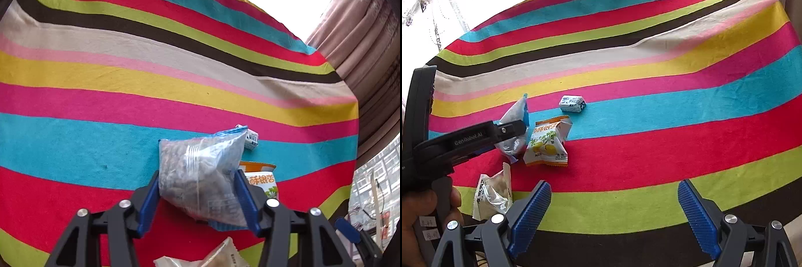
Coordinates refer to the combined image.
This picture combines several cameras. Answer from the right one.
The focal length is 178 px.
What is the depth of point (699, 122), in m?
0.204
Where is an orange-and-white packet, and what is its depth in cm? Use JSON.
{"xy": [546, 145], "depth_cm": 18.2}
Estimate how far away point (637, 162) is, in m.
0.186
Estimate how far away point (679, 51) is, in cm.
28.6
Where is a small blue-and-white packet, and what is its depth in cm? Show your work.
Position in the image: (572, 103)
Opposite edges: (559, 103), (586, 105)
Size in the image = √((586 − 559)² + (105 − 103)²) = 27 px
Actual size ≈ 3.9 cm
Depth = focal length × actual size / size in the image = 178 × 3.9 / 27 = 25.7 cm
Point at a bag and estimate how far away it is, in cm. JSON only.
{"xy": [513, 113], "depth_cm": 19.4}
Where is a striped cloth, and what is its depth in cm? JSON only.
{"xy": [672, 116], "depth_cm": 21.7}
